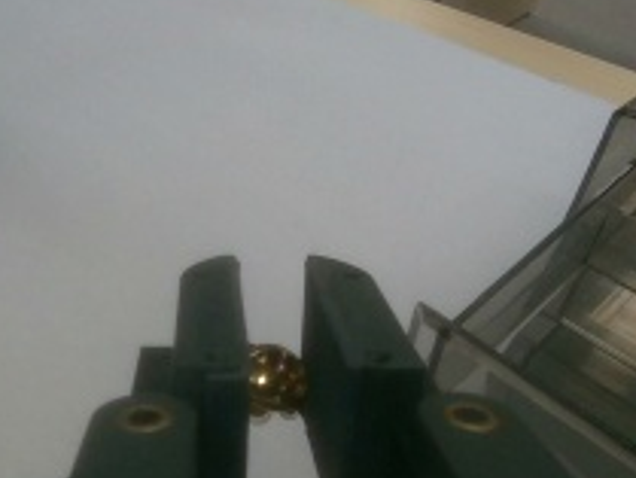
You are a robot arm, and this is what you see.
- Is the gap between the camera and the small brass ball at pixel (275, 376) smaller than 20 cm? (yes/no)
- Yes
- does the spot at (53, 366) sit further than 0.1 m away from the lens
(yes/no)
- Yes
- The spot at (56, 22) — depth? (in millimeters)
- About 418 mm
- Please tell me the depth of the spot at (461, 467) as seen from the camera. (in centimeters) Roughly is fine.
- About 6 cm
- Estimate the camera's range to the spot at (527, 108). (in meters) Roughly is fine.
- About 0.38 m
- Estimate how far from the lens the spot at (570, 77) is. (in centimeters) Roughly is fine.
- About 46 cm
